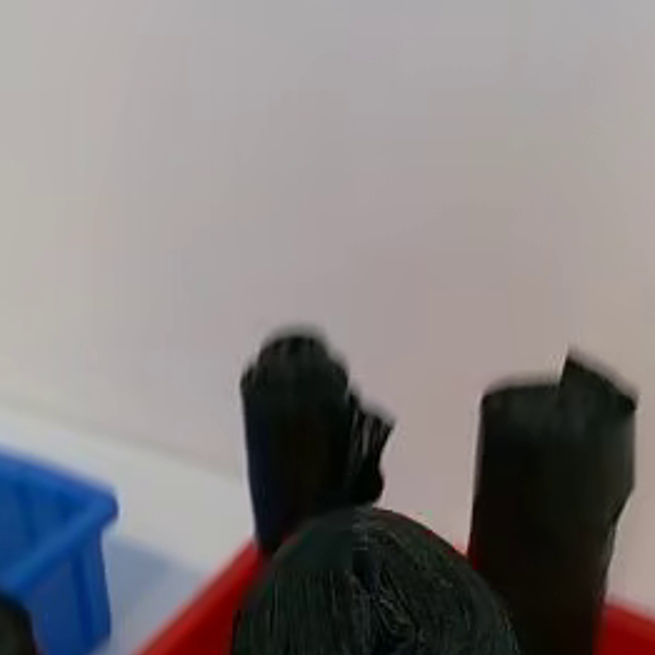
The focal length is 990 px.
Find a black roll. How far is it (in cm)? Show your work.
Position in the image: (316, 443)
Edges: (248, 445), (387, 432)
Span in the image = sqrt((387 - 248)^2 + (445 - 432)^2) = 140 px
True span: about 4.8 cm
Depth = focal length * true span / span in the image = 990 * 4.8 / 140 = 33.9 cm
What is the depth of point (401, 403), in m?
0.483
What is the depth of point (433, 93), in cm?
40.8
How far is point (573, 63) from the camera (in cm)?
37.6
